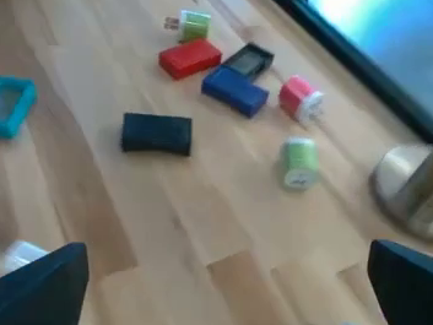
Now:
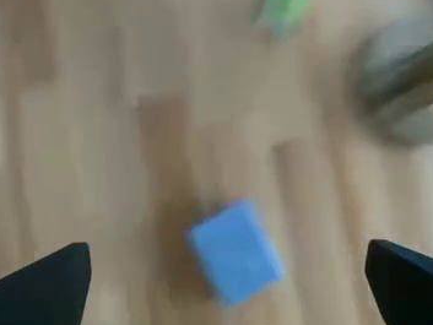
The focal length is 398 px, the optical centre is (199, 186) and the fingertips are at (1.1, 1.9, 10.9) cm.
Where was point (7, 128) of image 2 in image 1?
[98, 316]
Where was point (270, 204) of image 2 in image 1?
out of view
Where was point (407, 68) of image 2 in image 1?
[418, 181]
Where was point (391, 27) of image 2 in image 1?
[384, 161]
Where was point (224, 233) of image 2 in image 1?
out of view
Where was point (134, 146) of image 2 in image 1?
[219, 304]
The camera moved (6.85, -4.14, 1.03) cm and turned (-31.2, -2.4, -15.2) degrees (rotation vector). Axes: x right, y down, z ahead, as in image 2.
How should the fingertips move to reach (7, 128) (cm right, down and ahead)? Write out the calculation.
In image 1: (98, 316)
Lens distortion: small
Corrected for the turn = (98, 316) rotated by (31.2, 2.4, 15.2) degrees = (115, 67)
Parallax in x = 115 - 7 = 108 px
Pixels from centre = 115 - 199 = -84 px
Depth = (focal length * move right - pixels from centre * move ahead) / parallax = (398 * 6.85 - (-84) * 1.03) / 108 = (2726.3 - (-86.52)) / 108 = 2812.82 / 108 = 26.0 cm
Right of the camera = (x - centre x) * depth / focal length = (7 - 199) * 26.0 / 398 = -12.5 cm
Down from the camera = (y - centre y) * depth / focal length = (128 - 186) * 26.0 / 398 = -3.8 cm
From the fingertips = (right, down, depth) - fingertips = (-12.5, -3.8, 26.0) - (1.1, 1.9, 10.9) = (-13.6, -5.7, 15.1) cm
Between the fingers? no
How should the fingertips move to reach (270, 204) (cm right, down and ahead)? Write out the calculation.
In image 1: out of view, so can't triangulate
Estimated depth ~ 28.3 cm
Right of the camera = (x - centre x) * depth / focal length = (270 - 199) * 28.3 / 398 = 5.0 cm
Down from the camera = (y - centre y) * depth / focal length = (204 - 186) * 28.3 / 398 = 1.3 cm
From the fingertips = (right, down, depth) - fingertips = (5.0, 1.3, 28.3) - (1.1, 1.9, 10.9) = (3.9, -0.6, 17.4) cm
Between the fingers? no
